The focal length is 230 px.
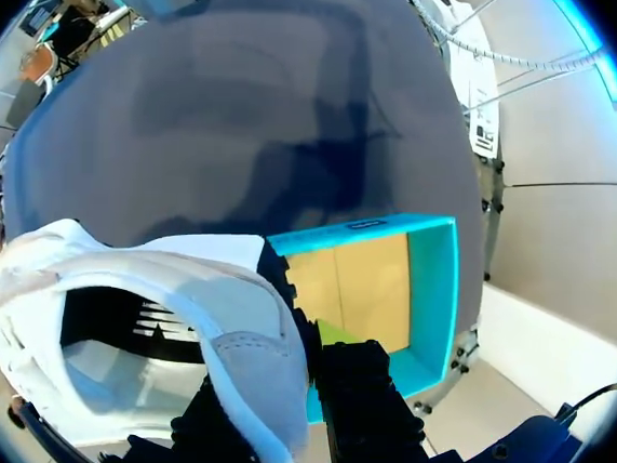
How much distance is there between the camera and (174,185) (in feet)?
1.164

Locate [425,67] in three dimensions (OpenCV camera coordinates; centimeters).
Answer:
(28.0, -38.5, 38.4)

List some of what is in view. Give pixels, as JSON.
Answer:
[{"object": "heel collar", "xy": [246, 367]}]

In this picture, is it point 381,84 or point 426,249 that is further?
point 381,84

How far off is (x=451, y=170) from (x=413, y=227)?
0.262m

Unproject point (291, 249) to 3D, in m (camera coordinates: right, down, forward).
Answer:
(-0.019, 0.019, 0.246)

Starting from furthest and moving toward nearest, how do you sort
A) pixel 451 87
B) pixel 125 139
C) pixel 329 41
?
1. pixel 451 87
2. pixel 329 41
3. pixel 125 139

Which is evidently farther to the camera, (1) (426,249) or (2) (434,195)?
(2) (434,195)

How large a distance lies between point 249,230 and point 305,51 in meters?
0.374

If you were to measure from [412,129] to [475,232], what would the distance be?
0.278 m

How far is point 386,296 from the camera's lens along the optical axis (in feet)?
1.349

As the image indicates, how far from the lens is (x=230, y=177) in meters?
0.366

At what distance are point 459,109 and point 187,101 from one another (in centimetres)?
59.9

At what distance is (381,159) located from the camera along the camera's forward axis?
1.282 ft

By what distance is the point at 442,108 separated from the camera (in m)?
0.396

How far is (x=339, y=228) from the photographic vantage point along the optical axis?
324mm

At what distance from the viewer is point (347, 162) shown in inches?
15.14

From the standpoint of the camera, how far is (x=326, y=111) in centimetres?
37.2
